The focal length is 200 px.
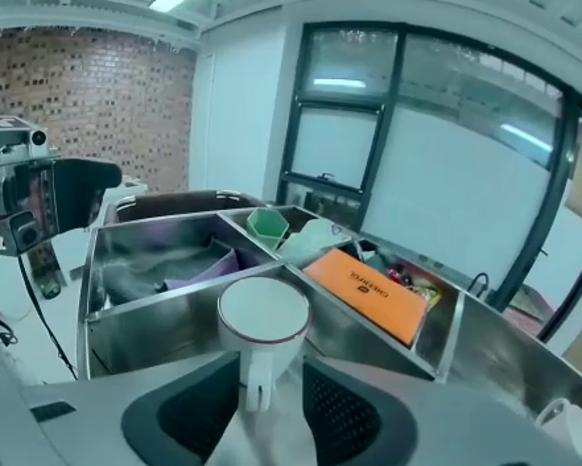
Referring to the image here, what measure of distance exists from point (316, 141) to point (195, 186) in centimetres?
173.2

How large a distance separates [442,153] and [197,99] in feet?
9.22

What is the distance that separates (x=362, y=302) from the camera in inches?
8.09

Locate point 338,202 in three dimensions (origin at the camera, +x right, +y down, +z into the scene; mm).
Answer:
(487, -316, 2035)

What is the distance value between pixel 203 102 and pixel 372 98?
6.378ft

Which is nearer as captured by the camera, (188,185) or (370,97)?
(370,97)

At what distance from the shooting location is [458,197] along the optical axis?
1.48 m

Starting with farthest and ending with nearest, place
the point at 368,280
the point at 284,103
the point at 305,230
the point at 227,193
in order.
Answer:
the point at 284,103 > the point at 227,193 > the point at 305,230 > the point at 368,280

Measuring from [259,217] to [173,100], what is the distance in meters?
2.78

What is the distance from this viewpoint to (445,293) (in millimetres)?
303

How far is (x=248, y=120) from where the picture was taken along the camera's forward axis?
1.94 m

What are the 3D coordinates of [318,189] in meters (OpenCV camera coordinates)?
(0.290, -0.458, 2.081)

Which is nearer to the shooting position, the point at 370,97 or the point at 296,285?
the point at 296,285

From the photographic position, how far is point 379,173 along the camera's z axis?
1791 millimetres

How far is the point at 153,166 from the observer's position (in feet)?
7.11

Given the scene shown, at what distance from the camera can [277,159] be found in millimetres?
2110

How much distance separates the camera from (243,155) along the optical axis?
2083mm

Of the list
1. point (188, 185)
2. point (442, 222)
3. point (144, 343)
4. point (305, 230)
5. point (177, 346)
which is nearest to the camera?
point (144, 343)

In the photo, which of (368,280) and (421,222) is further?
(421,222)

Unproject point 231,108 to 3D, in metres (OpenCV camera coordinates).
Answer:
(-0.633, -1.388, 2.001)

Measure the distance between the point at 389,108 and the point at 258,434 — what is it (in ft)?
6.90

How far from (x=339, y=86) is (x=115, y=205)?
6.861ft

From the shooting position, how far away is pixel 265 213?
13.98 inches
